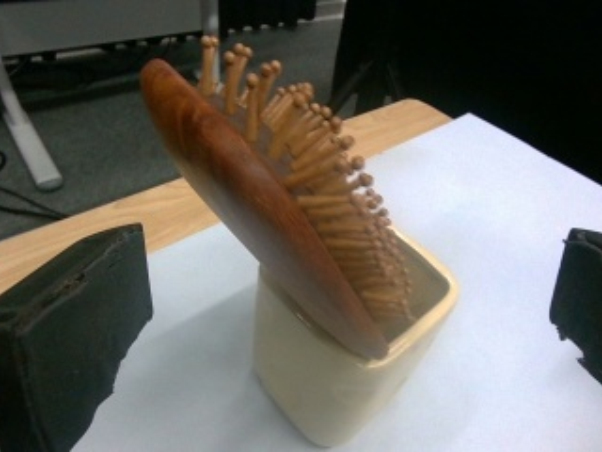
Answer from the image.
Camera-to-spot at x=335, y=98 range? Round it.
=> Roughly 1.51 metres.
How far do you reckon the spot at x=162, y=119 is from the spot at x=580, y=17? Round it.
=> About 1.11 metres.
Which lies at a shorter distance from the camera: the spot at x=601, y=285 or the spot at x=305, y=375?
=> The spot at x=601, y=285, by the look of it.
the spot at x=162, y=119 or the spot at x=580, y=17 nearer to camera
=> the spot at x=162, y=119
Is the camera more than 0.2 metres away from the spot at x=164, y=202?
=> Yep
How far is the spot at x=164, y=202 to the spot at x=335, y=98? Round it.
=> About 1.22 metres.
